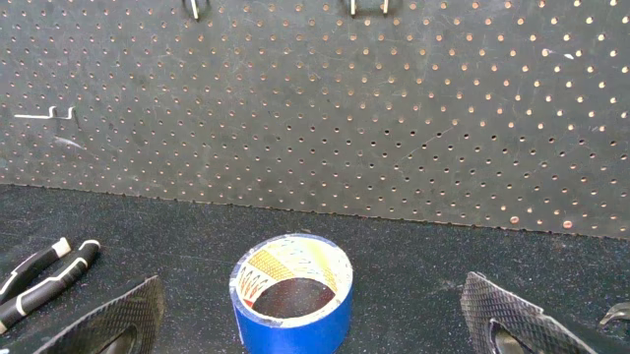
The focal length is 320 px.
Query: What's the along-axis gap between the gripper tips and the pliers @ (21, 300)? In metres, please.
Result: 0.115 metres.
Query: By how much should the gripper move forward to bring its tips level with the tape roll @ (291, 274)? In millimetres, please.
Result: 138 millimetres.
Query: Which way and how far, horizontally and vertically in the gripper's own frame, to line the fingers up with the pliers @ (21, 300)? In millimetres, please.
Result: Left 253 millimetres, down 148 millimetres.
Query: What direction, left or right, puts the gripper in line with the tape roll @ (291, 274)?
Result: Left.
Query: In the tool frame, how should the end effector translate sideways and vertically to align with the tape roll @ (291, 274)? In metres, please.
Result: Left 0.022 metres, down 0.136 metres.
